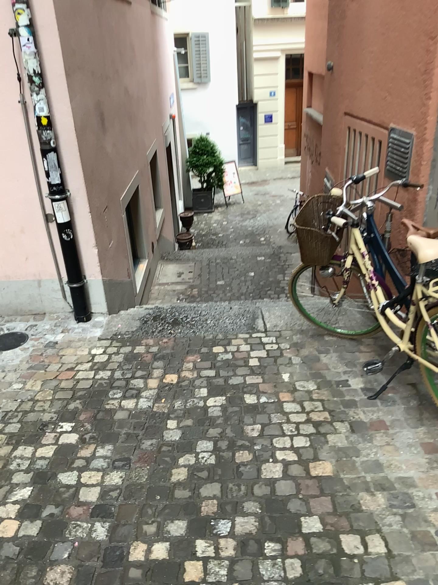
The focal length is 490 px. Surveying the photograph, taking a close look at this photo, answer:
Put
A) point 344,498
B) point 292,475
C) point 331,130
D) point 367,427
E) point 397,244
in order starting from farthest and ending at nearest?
point 331,130 > point 397,244 > point 367,427 > point 292,475 > point 344,498

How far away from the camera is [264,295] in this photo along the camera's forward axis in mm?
4617

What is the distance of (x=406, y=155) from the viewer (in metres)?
3.24

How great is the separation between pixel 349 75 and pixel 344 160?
0.70m

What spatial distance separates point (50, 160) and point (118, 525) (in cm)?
239

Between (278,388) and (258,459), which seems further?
(278,388)

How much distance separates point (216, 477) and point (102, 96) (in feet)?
10.2

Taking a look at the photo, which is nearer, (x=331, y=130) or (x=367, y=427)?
(x=367, y=427)

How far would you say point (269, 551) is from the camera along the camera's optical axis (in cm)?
183

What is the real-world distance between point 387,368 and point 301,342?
0.70 metres

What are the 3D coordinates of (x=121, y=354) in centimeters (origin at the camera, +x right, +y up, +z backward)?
(-68, -47, -339)

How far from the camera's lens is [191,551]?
185 centimetres

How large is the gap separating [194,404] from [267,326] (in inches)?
43.2

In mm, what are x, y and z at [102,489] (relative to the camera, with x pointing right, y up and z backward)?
(-517, -908, -2176)

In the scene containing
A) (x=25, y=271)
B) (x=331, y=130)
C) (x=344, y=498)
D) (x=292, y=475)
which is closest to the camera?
(x=344, y=498)

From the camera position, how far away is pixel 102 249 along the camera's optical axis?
409 cm

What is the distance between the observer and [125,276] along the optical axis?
4719 mm

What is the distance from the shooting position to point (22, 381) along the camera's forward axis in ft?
10.0

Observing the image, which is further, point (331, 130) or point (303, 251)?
point (331, 130)

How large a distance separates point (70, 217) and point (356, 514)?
2.69 meters

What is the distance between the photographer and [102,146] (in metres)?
4.00

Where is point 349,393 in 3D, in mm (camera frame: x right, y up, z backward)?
(750, -611, -2779)

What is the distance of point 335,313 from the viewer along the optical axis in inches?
145
